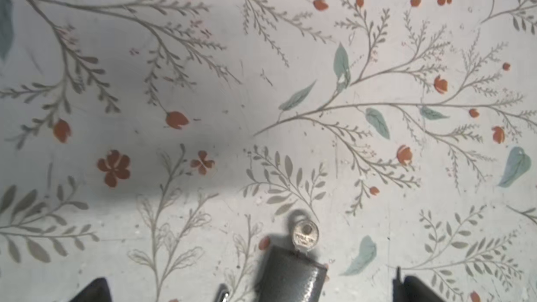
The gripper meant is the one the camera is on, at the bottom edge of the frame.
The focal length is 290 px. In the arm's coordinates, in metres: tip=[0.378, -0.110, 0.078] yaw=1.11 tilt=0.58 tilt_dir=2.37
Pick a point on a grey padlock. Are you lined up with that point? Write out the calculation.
Grey padlock: pixel (291, 289)
Where the gripper would land: (225, 236)
Gap right in the image ≈ 0.036 m
Gap up in the image ≈ -0.027 m
Image right, in the arm's axes = (cos(yaw), sin(yaw)) = (cos(1.11), sin(1.11)) = (0.445, 0.896)
Image up, in the arm's axes = (-sin(yaw), cos(yaw)) = (-0.896, 0.445)
Move = gap right × image right + gap up × image up = 0.036 × (0.445, 0.896) + (-0.027) × (-0.896, 0.445) = (0.040, 0.020) m
New position = tip + move = (0.378, -0.110) + (0.040, 0.020) = (0.418, -0.090) m
Length of the move = √(0.040² + 0.020²) = 0.045 m
Lined up (within 0.02 m)? 0.045 ≥ 0.02, so no
